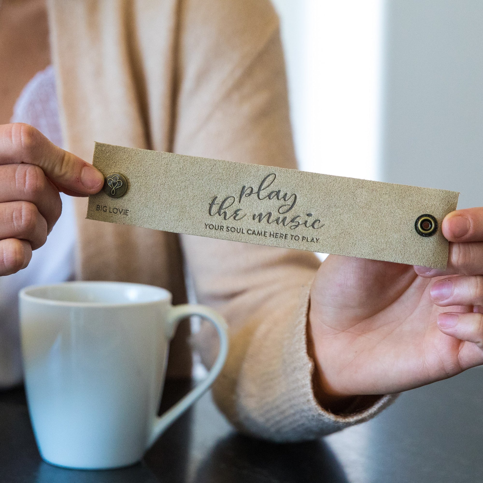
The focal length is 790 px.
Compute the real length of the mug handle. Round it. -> 9 centimetres
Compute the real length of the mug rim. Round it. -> 9 centimetres
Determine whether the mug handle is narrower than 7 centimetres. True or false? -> true
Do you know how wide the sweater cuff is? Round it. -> 10 centimetres
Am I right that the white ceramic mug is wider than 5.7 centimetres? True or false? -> true
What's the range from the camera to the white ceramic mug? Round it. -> 43 centimetres
